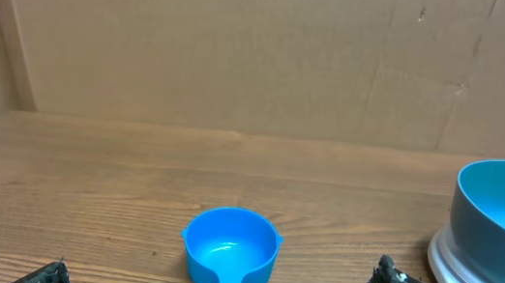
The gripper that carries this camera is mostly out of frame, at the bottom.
how far the scoop @ column 232, row 240 from gripper fingers -> 24 cm
how far the blue bowl @ column 492, row 207 from gripper fingers -> 37 cm
